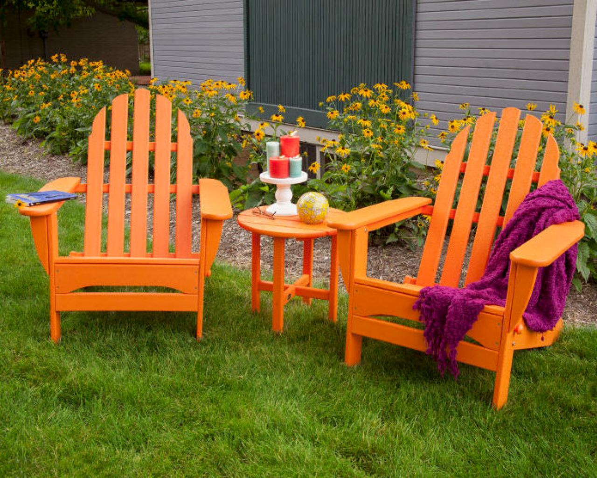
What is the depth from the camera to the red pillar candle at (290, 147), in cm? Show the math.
Edge pixels: (289, 135), (289, 157)
Actual size across the line of sight ≈ 10.2 cm
Apparent size = 157 − 135 = 22 px
Focal length ≈ 730 px
Distance = focal length × actual size ÷ apparent size = 730 × 10.2 ÷ 22 = 338.5 cm
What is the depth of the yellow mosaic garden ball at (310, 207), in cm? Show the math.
Edge pixels: (296, 206), (329, 206)
Actual size across the line of sight ≈ 14.2 cm
Apparent size = 329 − 296 = 33 px
Distance = focal length × actual size ÷ apparent size = 730 × 14.2 ÷ 33 = 314.1 cm
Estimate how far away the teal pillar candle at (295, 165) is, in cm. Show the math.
Edge pixels: (296, 156), (296, 177)
Actual size across the line of sight ≈ 9.9 cm
Apparent size = 177 − 156 = 21 px
Distance = focal length × actual size ÷ apparent size = 730 × 9.9 ÷ 21 = 344.1 cm
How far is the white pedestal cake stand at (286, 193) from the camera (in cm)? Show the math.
Edge pixels: (259, 178), (307, 178)
Actual size across the line of sight ≈ 22.4 cm
Apparent size = 307 − 259 = 48 px
Distance = focal length × actual size ÷ apparent size = 730 × 22.4 ÷ 48 = 340.7 cm
